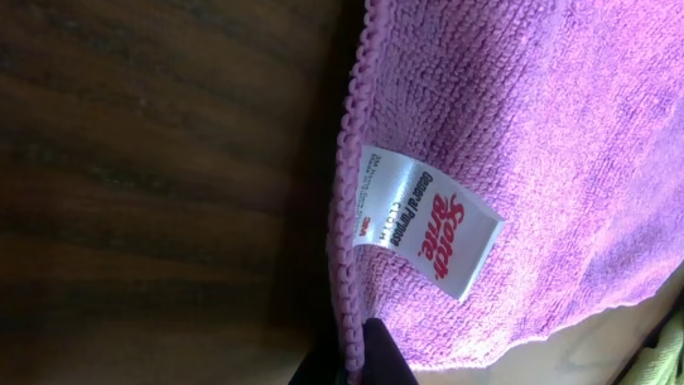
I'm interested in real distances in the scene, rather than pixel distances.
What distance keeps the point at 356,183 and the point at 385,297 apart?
0.034 meters

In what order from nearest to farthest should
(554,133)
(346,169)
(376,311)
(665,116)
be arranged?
1. (346,169)
2. (376,311)
3. (554,133)
4. (665,116)

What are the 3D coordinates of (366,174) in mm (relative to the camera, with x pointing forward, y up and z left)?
(82, 4, -5)

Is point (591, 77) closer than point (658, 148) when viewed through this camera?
Yes

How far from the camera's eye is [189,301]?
7.1cm

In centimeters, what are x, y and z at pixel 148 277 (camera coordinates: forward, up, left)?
(6.5, -1.3, 3.0)

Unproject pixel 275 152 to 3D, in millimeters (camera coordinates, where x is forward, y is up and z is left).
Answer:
(70, 7, 11)

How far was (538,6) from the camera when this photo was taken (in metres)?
0.090

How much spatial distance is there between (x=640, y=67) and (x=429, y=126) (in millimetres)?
102

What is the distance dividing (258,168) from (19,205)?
0.105ft

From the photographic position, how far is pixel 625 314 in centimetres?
27.6

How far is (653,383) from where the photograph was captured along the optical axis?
1.106 feet

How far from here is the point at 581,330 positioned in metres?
0.223

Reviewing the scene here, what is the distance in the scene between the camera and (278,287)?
81 mm

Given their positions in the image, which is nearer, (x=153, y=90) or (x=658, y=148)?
(x=153, y=90)

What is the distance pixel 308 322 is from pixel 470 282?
3.6 cm

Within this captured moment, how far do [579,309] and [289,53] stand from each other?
179 millimetres

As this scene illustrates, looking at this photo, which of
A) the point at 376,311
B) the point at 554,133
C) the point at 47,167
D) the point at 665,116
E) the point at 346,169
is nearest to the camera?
the point at 47,167

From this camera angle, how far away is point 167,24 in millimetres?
53

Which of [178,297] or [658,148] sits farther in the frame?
[658,148]

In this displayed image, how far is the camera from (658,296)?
1.059ft

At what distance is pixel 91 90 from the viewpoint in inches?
2.02

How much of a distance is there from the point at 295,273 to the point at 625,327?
312mm
